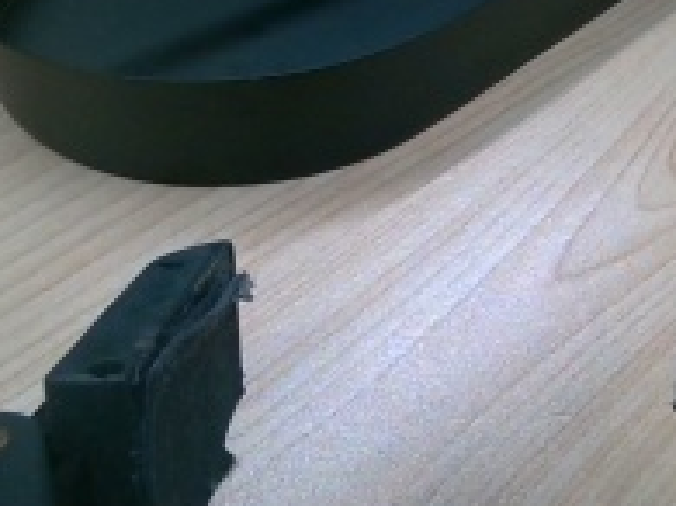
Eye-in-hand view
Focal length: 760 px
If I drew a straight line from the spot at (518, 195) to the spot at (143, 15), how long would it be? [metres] 0.129 m
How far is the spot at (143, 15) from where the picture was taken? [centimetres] 23.1 cm
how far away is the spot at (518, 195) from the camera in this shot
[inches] 6.9 in
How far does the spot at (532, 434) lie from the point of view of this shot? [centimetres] 13.6 cm
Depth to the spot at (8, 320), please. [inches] 6.3 in
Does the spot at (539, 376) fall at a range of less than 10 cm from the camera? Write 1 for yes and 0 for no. 0
